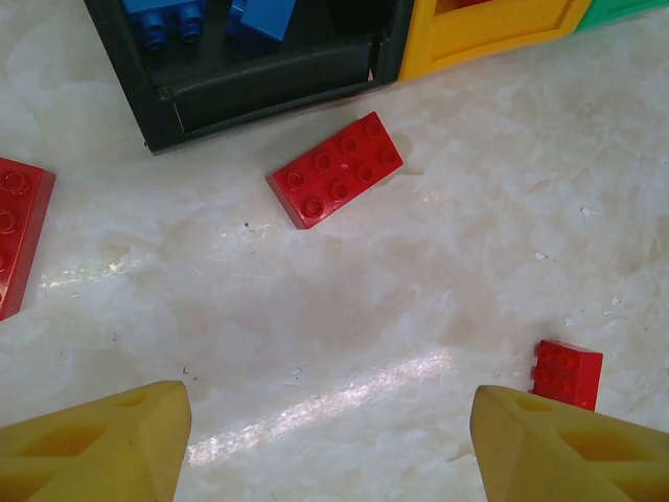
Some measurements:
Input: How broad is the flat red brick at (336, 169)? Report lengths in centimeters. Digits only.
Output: 3.2
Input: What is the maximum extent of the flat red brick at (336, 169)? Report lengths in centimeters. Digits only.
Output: 6.6
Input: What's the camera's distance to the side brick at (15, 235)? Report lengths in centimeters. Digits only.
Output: 16.2
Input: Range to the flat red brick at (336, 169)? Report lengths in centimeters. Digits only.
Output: 20.7
